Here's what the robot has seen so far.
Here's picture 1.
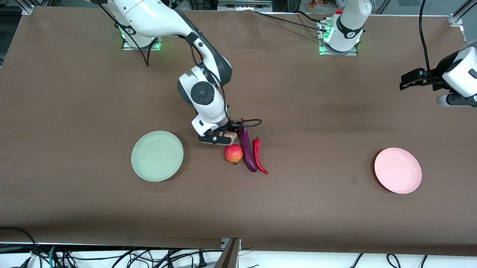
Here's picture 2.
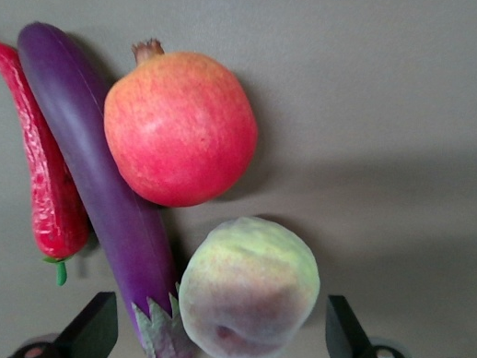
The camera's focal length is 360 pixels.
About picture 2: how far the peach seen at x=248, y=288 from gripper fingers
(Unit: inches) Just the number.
0.5
